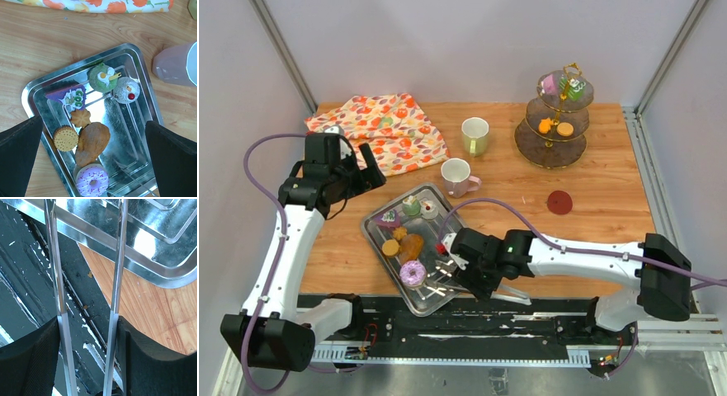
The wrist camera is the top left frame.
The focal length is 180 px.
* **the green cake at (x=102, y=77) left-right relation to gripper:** Right
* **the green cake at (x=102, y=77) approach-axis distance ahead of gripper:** 16 cm
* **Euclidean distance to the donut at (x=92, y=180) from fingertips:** 26 cm
